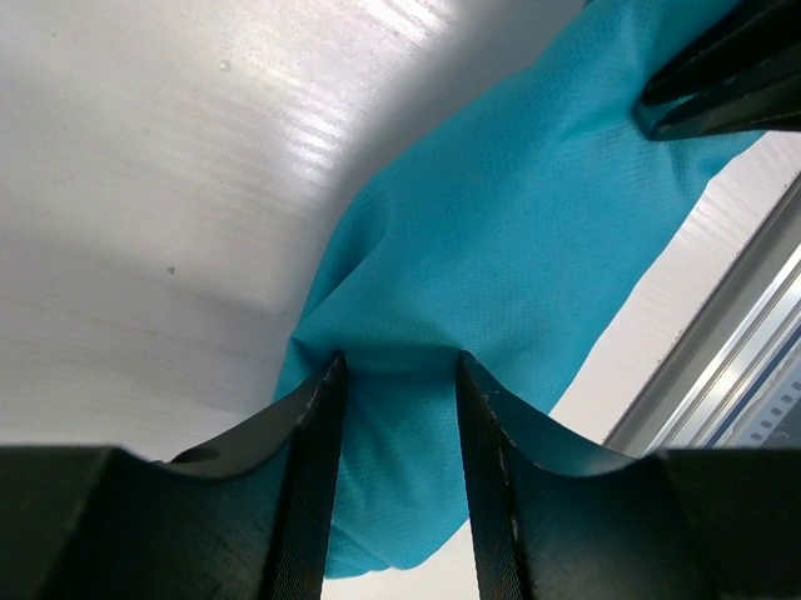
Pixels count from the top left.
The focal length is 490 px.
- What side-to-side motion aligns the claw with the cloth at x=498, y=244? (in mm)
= right: 27
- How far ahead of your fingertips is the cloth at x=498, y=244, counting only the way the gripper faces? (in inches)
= 0.6
